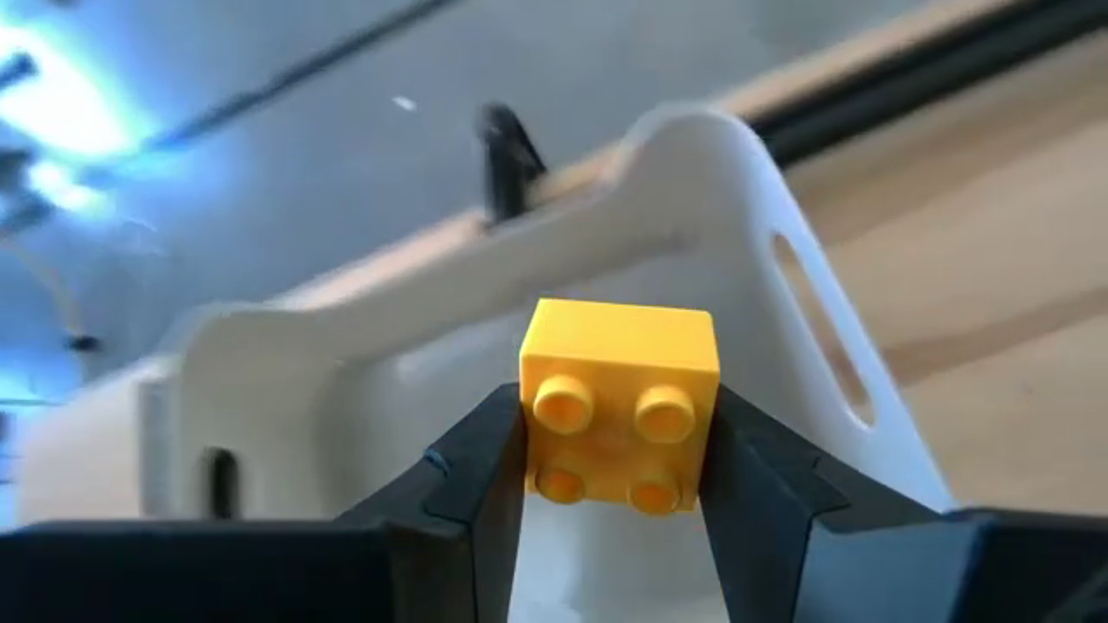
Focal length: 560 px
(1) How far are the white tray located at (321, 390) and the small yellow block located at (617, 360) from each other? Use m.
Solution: 0.191
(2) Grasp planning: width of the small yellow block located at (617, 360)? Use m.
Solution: 0.030
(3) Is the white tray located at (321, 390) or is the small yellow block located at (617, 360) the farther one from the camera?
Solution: white tray
